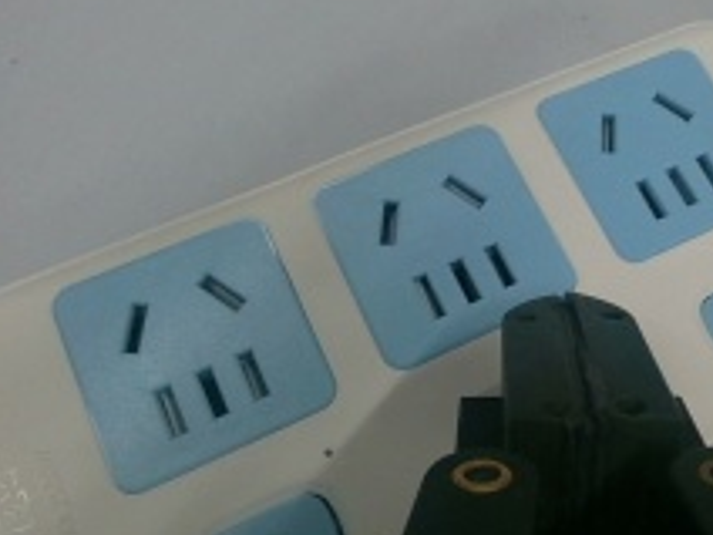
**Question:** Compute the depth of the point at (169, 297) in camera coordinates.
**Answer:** 12.2 cm or so.

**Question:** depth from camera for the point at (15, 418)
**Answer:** 11.7 cm or so.

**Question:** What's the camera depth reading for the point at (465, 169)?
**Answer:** Somewhere near 12.6 cm.

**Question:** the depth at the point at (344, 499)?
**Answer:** About 10.9 cm.

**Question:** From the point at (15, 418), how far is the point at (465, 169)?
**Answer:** Straight line: 7.9 cm.

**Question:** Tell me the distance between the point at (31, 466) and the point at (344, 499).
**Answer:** Approximately 4.5 cm.

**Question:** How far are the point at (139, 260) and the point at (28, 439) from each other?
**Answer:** About 3.1 cm.

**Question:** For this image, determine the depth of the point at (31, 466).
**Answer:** It's roughly 11.4 cm from the lens.

